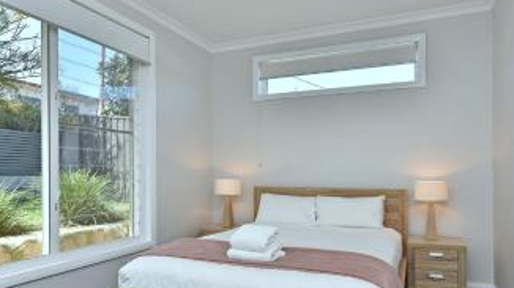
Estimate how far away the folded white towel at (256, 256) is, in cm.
228.7
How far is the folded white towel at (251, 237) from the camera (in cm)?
231.4
